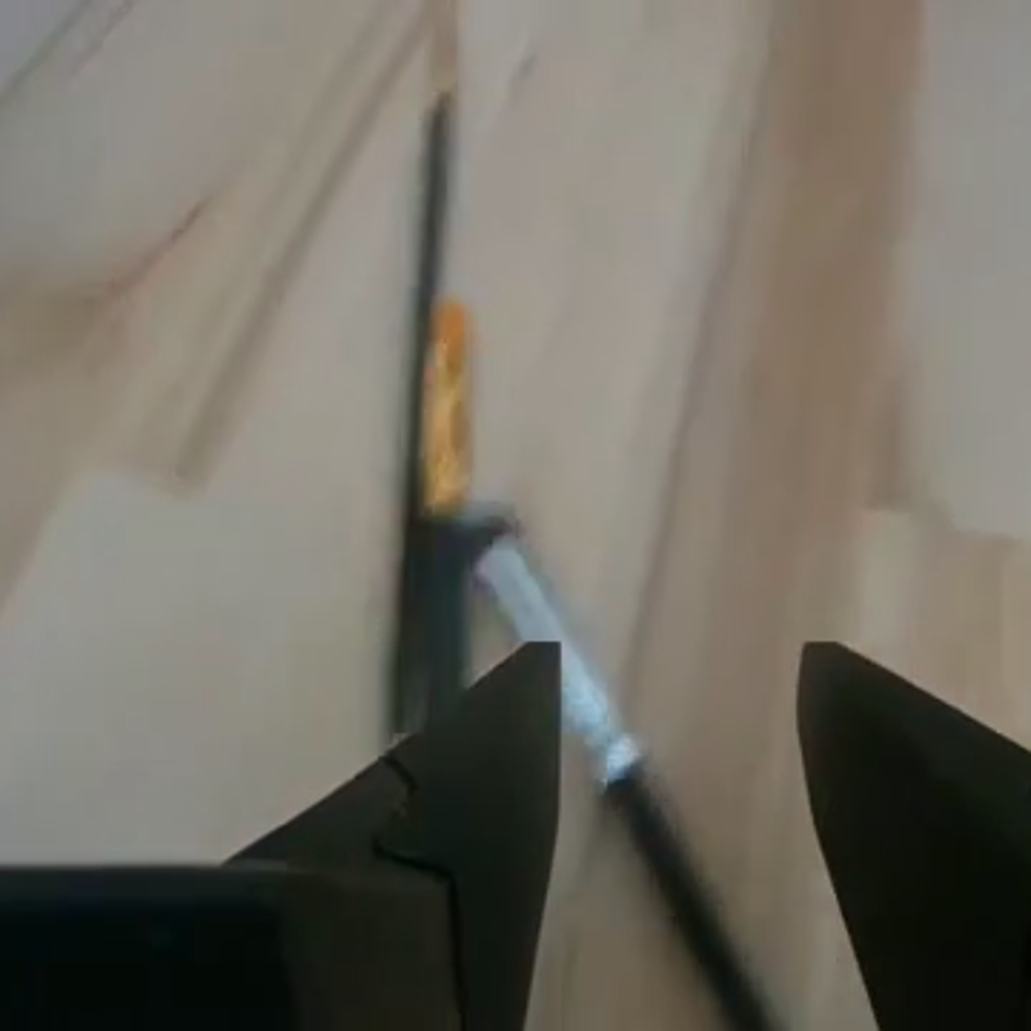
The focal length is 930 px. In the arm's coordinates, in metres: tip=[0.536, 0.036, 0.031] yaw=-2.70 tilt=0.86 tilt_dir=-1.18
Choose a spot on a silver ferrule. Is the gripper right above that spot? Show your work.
Silver ferrule: at (585, 697)
Spot straight below the gripper: (664, 767)
Offset right in the picture ≈ -0.012 m
Offset up in the picture ≈ 0.010 m
Picture right, in the arm's axes = (cos(yaw), sin(yaw)) = (cos(-2.70), sin(-2.70)) = (-0.904, -0.427)
Picture up, in the arm's axes = (-sin(yaw), cos(yaw)) = (0.427, -0.904)
Move = offset right * picture right + offset up * picture up = -0.012 * (-0.904, -0.427) + 0.010 * (0.427, -0.904) = (0.015, -0.004) m
New position = tip + move = (0.536, 0.036) + (0.015, -0.004) = (0.551, 0.032) m
Distance to move = sqrt(0.015^2 + (-0.004)^2) = 0.016 m
Lined up (within 0.02 m)? 0.016 < 0.02, so yes
